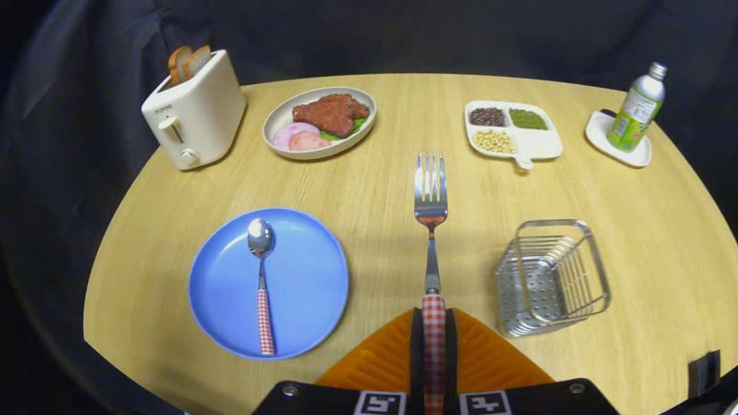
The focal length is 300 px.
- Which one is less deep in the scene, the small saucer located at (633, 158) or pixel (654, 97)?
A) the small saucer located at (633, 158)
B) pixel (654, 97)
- B)
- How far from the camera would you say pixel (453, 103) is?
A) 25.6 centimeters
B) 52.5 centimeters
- B)
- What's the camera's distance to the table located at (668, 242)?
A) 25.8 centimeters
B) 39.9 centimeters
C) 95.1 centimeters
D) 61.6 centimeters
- A)
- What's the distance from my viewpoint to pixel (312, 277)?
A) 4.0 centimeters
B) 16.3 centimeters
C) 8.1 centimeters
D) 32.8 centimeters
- D)
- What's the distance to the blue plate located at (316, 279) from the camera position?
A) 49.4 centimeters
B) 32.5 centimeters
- B)
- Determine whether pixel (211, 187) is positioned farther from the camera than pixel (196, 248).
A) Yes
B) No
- A)
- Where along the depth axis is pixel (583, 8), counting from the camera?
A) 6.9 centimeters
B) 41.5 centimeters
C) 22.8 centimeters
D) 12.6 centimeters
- B)
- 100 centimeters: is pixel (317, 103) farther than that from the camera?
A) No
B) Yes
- A)
